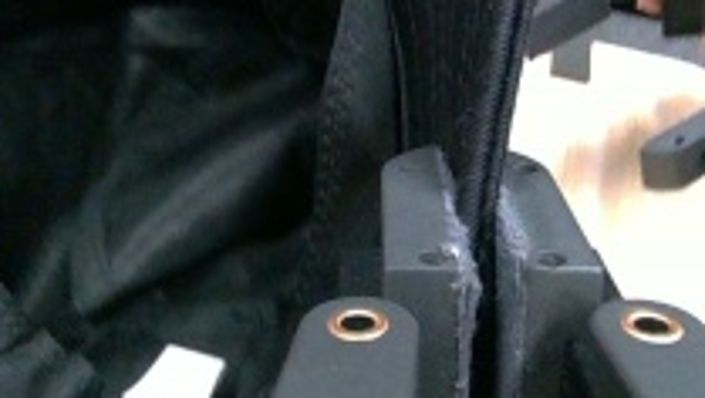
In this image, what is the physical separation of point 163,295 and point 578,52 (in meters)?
0.255

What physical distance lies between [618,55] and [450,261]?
0.346 meters

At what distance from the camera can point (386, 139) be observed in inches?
6.61

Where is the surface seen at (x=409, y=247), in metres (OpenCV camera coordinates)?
(0.007, 0.005, 0.082)

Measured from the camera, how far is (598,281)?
0.076 metres

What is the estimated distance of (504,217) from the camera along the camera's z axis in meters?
0.087

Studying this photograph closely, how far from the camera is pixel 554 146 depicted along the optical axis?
336 millimetres

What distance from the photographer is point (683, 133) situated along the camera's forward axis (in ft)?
0.801

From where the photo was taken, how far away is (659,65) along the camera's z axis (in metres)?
0.384

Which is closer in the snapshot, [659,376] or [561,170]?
[659,376]

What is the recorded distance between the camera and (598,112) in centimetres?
35.5

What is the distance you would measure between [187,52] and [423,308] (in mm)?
187

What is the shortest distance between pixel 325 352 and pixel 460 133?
0.045 m

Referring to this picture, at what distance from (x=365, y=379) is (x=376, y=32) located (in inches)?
4.42

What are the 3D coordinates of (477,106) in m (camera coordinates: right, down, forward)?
(0.017, -0.012, 0.097)

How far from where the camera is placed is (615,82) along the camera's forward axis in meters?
0.372

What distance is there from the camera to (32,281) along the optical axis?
0.745 feet

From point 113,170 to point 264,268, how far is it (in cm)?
5.9

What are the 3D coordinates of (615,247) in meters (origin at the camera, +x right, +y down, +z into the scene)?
(0.109, 0.020, 0.297)
